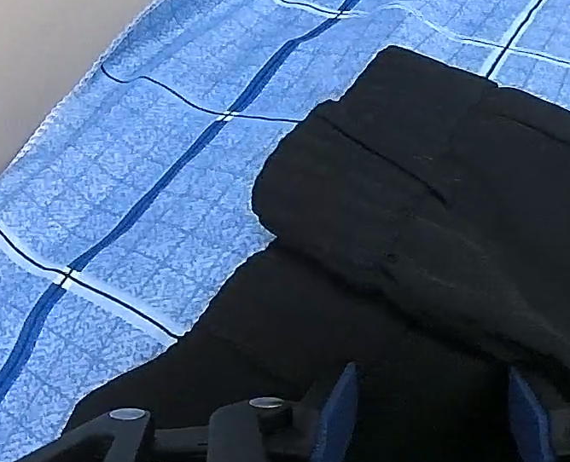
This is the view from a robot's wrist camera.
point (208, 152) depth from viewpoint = 26.9 cm
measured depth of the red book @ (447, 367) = no red book visible
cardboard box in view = no
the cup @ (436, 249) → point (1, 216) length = not in view
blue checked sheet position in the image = (167, 143)
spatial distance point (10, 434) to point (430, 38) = 26.0 cm
